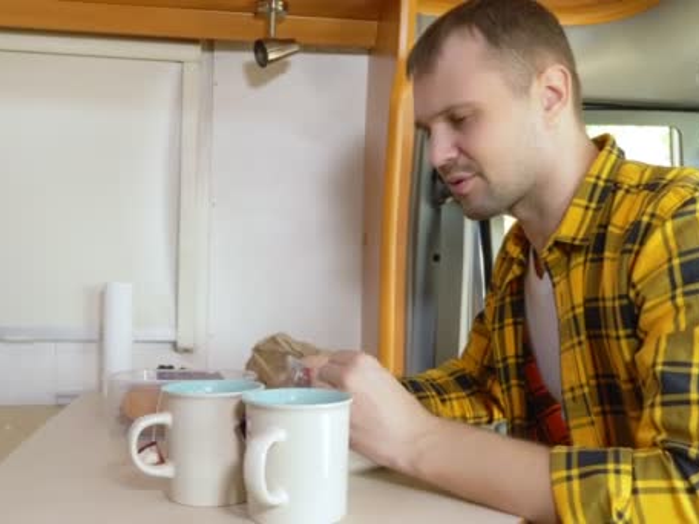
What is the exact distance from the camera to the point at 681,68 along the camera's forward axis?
1.41 metres

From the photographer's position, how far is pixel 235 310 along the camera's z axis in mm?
1596

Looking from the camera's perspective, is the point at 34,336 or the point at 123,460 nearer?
the point at 123,460

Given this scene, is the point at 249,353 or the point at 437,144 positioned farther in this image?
the point at 249,353

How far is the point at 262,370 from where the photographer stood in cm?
102

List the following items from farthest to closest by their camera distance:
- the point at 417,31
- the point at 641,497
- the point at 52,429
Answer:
1. the point at 417,31
2. the point at 52,429
3. the point at 641,497

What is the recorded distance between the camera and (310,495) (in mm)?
546

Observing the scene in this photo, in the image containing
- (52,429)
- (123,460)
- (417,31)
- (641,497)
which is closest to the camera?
(641,497)

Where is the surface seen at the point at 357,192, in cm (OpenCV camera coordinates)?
(2, -15, 162)

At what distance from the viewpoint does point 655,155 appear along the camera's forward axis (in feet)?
5.35

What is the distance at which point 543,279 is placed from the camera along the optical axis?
94cm

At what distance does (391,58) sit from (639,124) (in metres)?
0.57

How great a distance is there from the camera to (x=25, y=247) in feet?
5.01

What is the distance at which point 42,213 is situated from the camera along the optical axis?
5.03 feet

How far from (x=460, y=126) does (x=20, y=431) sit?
1.14 metres

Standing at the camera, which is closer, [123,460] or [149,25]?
[123,460]

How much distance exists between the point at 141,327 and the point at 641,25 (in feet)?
3.62

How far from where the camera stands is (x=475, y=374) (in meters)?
1.02

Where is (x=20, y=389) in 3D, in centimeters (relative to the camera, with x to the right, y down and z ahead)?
(-66, 26, 153)

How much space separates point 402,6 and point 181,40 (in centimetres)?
49

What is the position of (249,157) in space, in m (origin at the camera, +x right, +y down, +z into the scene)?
(-0.21, -0.22, 1.60)

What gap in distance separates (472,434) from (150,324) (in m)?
1.05

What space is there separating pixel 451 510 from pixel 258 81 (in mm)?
1170
